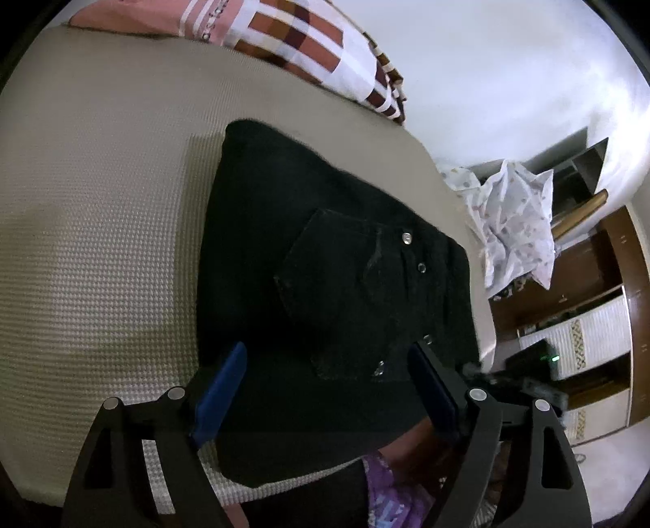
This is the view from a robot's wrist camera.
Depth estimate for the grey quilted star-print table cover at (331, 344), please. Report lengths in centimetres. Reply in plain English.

I can't find the grey quilted star-print table cover in this picture.

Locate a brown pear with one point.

This photo doesn't show any brown pear.

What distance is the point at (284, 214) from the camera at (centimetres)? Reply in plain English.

In this image, the depth of the point at (284, 214) is roughly 15.4 cm.

